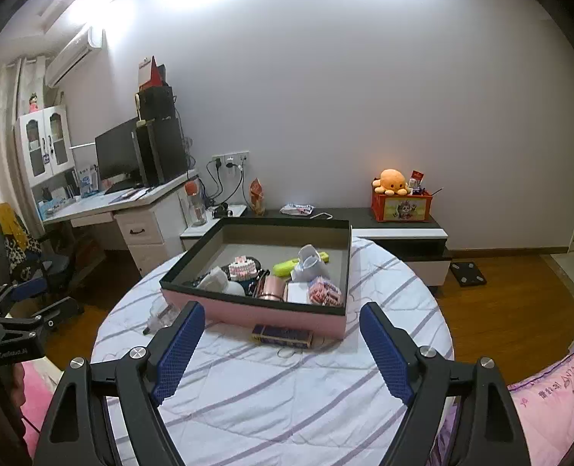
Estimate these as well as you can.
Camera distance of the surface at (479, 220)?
Approximately 51 inches.
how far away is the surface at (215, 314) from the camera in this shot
Approximately 12 inches.
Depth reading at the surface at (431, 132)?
Approximately 44 inches.
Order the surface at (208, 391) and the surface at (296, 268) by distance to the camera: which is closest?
The surface at (208, 391).
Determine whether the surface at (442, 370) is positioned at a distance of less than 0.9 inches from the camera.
Nope.
